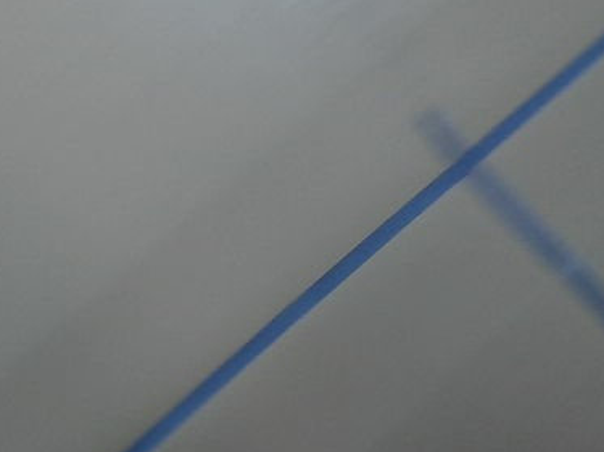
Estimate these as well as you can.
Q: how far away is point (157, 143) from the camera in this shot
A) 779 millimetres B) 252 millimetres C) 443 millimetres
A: C)
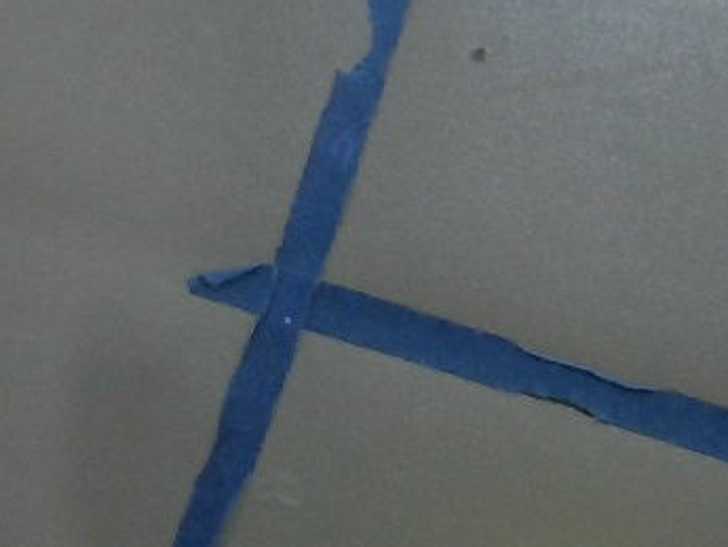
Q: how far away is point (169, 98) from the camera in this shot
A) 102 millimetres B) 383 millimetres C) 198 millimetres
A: C)
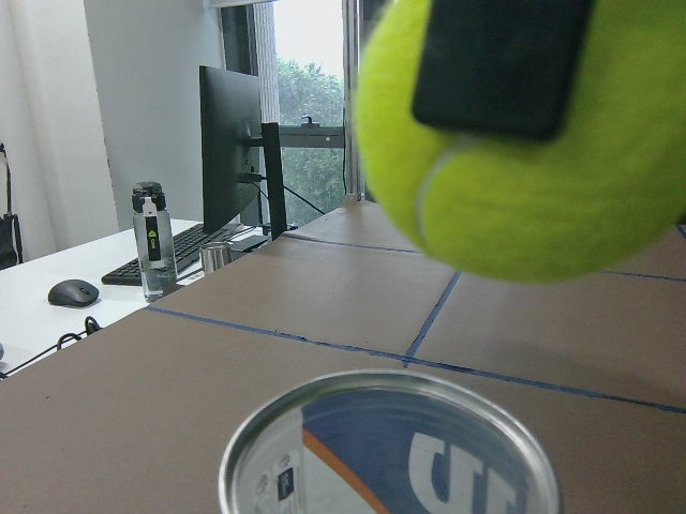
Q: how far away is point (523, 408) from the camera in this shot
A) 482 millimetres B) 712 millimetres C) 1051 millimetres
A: A)
